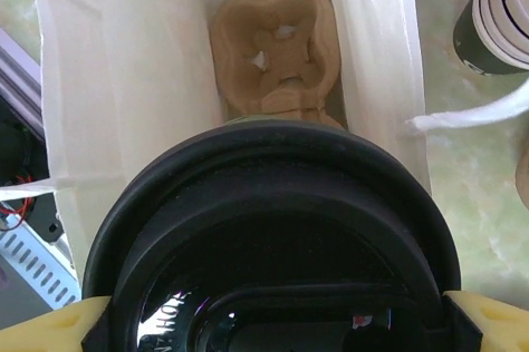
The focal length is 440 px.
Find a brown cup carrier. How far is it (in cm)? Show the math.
Pixel: (275, 64)
Edge pixels: (214, 61), (338, 50)
Size in the image = sqrt((338 - 214)**2 + (61 - 50)**2) = 124 px
Actual size ~ 9.9 cm
Distance from the camera = focal length * actual size / size in the image = 440 * 9.9 / 124 = 35.1 cm
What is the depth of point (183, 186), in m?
0.089
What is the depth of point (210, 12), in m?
0.352
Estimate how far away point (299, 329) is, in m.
0.084
